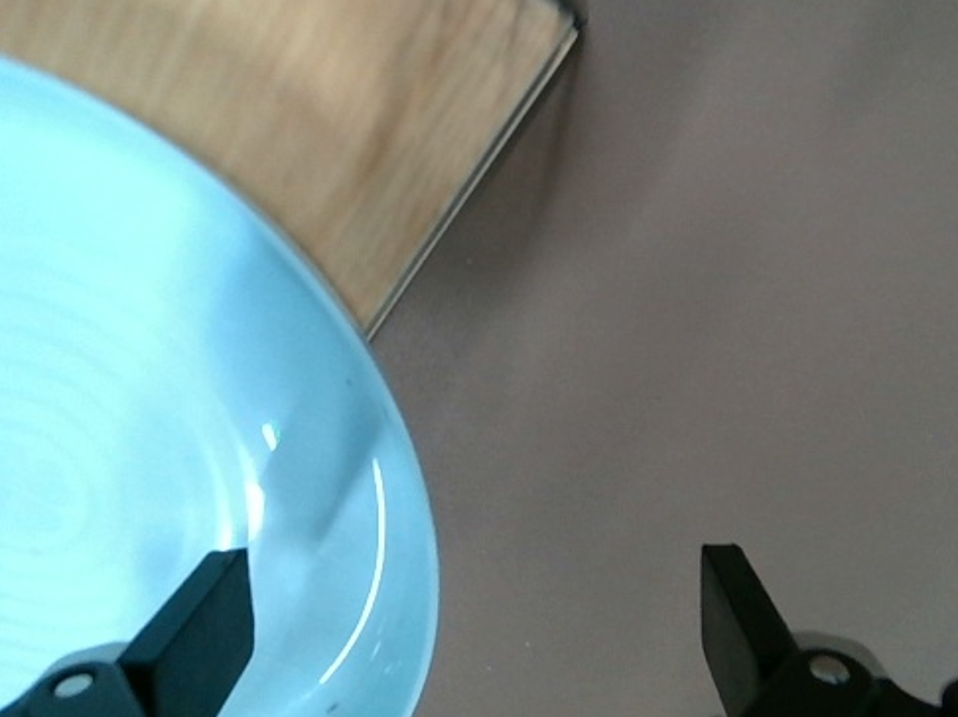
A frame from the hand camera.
Query: How should the jaws travel relative to themselves to get to the plate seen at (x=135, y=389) (cm)? Roughly is fine. Use signs: + is left and up and forward.
Result: (7, 4, -1)
